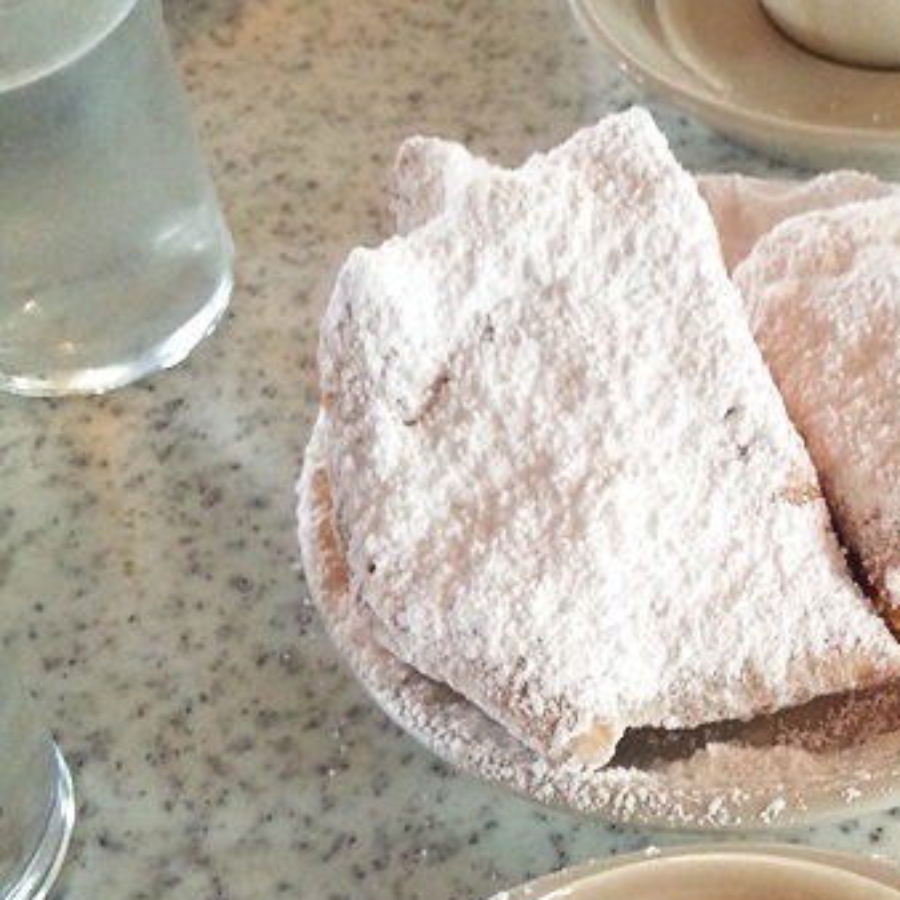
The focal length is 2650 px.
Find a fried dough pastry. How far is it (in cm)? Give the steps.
Location: (576, 453)
Edges: (422, 145), (714, 720)
Span in the image = √((714 - 422)² + (720 - 145)²) = 645 px
Physical span ≈ 10.4 cm
Distance from the camera = focal length · physical span / span in the image = 2650 · 10.4 / 645 = 42.7 cm
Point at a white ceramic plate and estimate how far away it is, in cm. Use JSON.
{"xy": [797, 741], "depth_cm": 41.8}
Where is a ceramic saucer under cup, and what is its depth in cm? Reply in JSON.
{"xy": [877, 113], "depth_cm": 54.0}
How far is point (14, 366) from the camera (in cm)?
49.1
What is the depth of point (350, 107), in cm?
55.1
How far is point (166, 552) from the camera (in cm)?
46.6
